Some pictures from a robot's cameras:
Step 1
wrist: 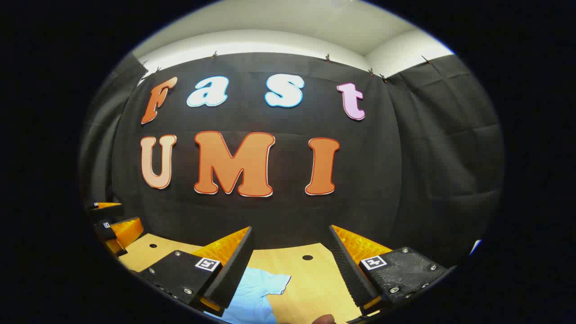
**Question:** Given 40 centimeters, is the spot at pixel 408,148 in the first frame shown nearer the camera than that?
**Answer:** no

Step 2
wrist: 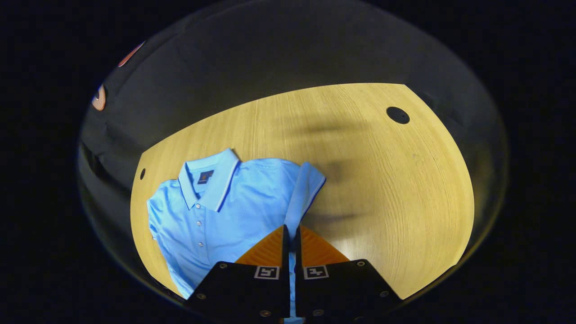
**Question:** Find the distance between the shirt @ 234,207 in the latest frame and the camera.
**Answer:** Depth: 21.3 centimeters.

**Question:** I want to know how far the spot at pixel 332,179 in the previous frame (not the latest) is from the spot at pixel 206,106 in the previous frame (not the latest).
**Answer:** They're about 78.1 centimeters apart.

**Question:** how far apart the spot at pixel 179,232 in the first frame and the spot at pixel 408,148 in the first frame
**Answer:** approx 144.7 centimeters

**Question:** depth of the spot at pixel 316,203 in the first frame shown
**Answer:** Roughly 68.3 centimeters.

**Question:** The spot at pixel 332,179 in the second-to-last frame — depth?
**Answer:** It's 70.0 centimeters away.

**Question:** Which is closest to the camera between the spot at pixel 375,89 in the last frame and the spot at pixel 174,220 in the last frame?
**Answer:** the spot at pixel 174,220 in the last frame

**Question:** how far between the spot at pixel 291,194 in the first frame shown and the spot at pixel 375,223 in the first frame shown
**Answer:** About 58.6 centimeters, straight-line.

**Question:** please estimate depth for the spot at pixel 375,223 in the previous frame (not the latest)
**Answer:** 71.5 centimeters or so.

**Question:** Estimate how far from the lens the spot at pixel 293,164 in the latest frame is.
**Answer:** That's 22.1 centimeters.

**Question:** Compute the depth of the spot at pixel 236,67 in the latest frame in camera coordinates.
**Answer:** It's about 20.6 centimeters away.

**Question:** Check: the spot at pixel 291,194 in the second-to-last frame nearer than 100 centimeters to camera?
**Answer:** yes

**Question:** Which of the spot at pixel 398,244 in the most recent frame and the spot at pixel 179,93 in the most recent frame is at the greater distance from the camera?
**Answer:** The more distant is the spot at pixel 179,93 in the most recent frame.

